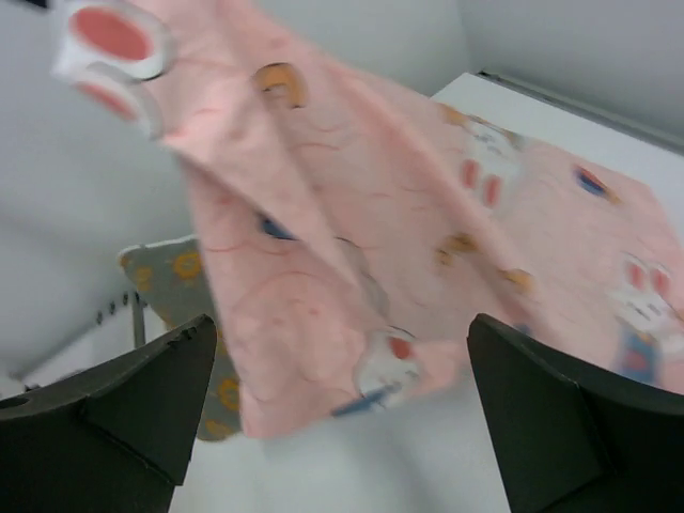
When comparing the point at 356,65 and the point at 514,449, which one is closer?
the point at 514,449

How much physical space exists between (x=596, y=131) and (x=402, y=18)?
375 mm

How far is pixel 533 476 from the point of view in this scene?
3.90 inches

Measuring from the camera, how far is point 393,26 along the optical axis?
699mm

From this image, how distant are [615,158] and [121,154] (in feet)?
2.22

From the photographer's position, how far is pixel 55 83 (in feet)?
1.81

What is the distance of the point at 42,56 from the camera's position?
530 millimetres

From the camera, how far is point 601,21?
498mm

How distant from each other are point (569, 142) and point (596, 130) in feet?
0.11

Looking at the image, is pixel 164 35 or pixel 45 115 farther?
pixel 45 115

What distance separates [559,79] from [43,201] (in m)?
0.79

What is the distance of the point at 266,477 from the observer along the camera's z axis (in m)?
0.43

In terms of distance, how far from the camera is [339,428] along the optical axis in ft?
1.41

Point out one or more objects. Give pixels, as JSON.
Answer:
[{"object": "cloth", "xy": [352, 214]}, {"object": "pillow", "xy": [160, 273]}]

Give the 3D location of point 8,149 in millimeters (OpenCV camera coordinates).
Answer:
(-467, -152, 572)

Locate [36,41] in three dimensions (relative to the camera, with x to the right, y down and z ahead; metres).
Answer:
(-0.388, -0.273, 0.520)

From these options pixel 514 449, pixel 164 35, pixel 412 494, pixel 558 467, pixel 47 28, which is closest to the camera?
pixel 558 467

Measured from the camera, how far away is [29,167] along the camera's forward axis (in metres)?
0.59
